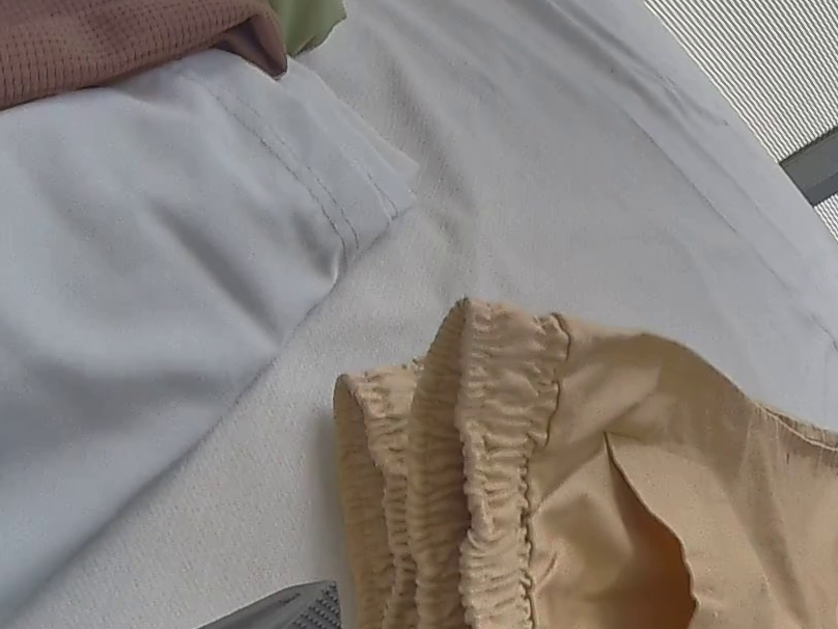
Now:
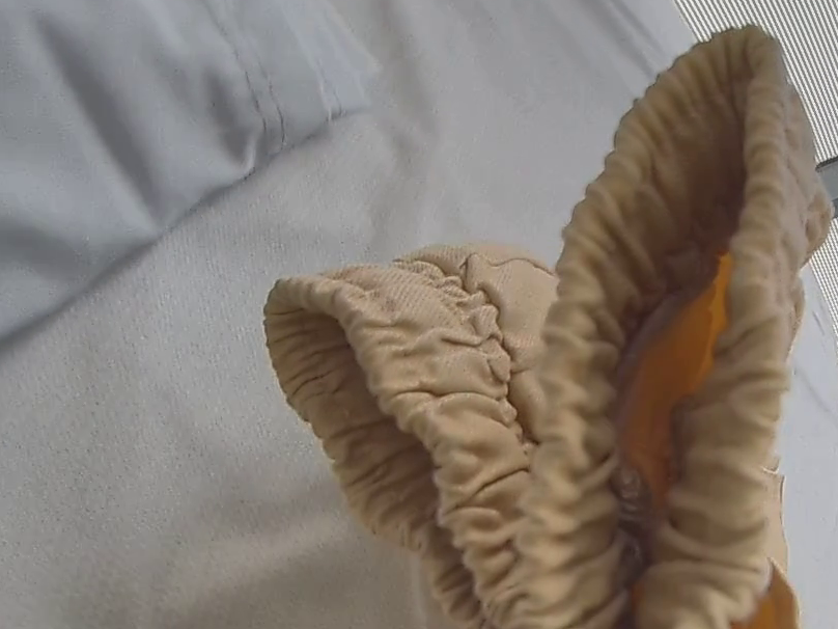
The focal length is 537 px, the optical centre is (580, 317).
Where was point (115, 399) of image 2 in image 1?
[273, 489]
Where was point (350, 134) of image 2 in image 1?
[406, 229]
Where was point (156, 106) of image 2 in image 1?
[258, 251]
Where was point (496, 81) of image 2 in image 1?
[512, 144]
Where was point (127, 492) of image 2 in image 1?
[297, 561]
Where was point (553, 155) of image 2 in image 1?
[575, 198]
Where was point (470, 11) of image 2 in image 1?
[476, 84]
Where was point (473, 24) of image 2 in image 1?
[481, 95]
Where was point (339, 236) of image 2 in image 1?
[416, 318]
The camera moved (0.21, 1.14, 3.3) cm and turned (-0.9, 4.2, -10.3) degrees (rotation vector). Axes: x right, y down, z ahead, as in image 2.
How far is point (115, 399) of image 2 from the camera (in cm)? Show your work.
Same point in image 1: (273, 489)
Lens distortion: too large to triangulate
Depth ~ 10.1 cm
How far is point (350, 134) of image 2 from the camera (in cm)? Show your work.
Same point in image 1: (406, 229)
Lens distortion: too large to triangulate
Depth ~ 18.5 cm
